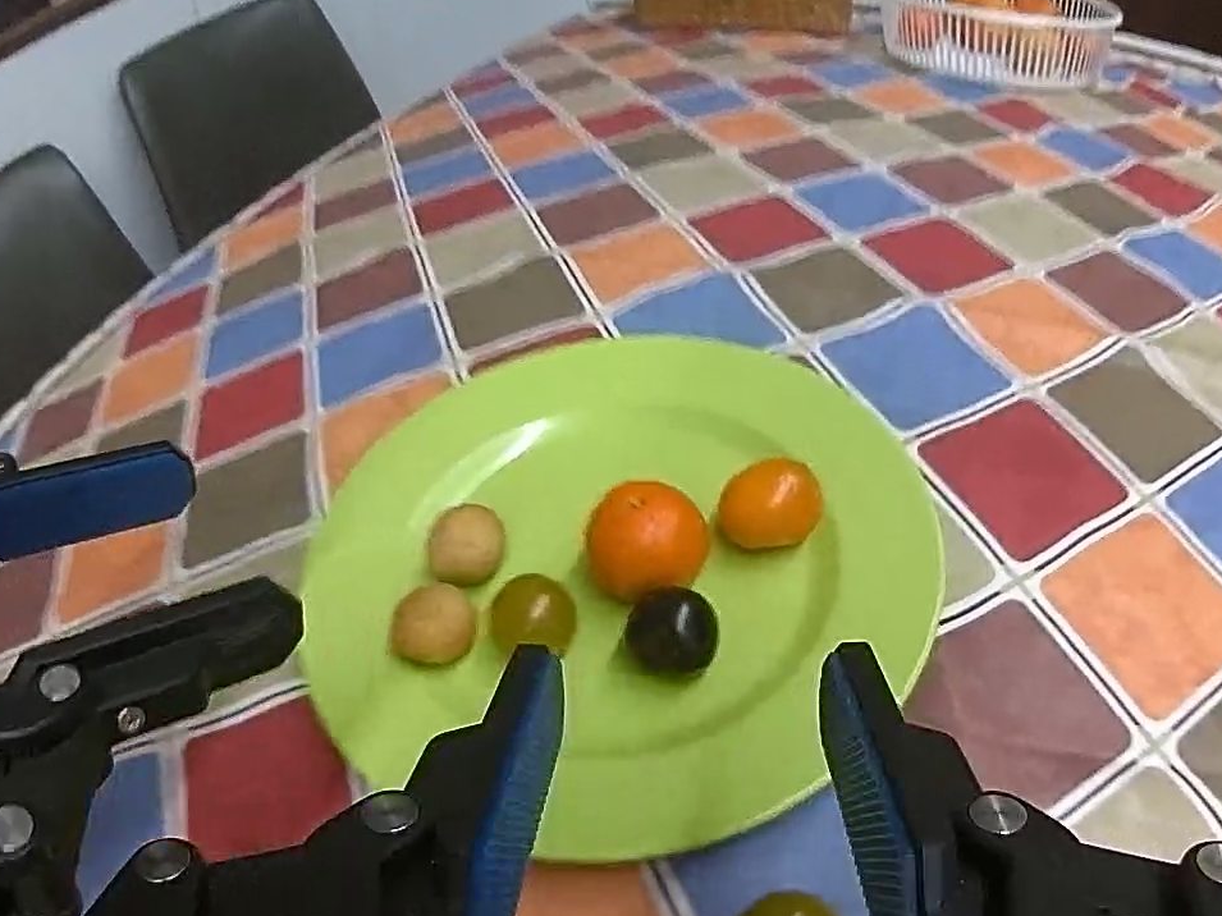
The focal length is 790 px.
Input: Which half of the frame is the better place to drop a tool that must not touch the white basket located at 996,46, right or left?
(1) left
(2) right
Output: 1
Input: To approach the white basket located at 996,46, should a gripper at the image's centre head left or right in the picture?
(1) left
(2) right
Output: 2
